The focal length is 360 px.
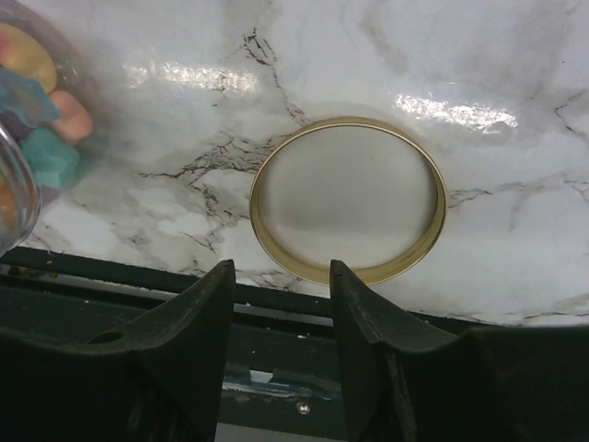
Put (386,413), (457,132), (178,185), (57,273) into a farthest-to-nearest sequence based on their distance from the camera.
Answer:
1. (57,273)
2. (178,185)
3. (457,132)
4. (386,413)

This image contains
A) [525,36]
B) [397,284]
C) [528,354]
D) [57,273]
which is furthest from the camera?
[57,273]

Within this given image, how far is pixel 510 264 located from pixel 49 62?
0.719 feet

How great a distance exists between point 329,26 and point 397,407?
12.2 cm

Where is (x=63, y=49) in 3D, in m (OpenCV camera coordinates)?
(-0.091, -0.068, 0.139)

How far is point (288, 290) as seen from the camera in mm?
205

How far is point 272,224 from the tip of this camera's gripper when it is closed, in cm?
3.6

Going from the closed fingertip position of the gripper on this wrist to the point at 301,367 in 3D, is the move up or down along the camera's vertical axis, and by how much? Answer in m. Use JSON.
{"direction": "down", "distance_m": 0.080}

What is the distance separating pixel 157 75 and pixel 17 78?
46 millimetres

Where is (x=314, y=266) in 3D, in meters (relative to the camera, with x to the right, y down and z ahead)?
(0.009, 0.023, 0.191)

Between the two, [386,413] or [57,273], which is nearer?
[386,413]

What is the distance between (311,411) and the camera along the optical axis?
10.76 inches

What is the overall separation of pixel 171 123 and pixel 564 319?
0.230m

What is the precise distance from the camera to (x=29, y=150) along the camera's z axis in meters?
0.124

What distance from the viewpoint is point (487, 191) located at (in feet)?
0.524

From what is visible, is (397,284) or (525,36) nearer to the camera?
(525,36)

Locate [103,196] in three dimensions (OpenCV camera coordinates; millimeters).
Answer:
(-96, -13, 178)

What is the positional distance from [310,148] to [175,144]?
60 millimetres

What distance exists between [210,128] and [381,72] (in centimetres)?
7.3

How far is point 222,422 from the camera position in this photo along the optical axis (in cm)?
29.4

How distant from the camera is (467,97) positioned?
138mm

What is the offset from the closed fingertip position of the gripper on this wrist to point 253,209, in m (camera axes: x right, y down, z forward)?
(-0.014, -0.026, 0.018)

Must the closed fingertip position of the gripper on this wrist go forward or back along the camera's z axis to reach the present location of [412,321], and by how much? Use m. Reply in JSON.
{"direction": "back", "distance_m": 0.064}

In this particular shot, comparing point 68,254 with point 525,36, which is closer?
point 525,36

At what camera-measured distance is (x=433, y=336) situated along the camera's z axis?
73 millimetres

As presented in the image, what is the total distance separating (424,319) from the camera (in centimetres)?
20.9

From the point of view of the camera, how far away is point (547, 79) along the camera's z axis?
0.132m
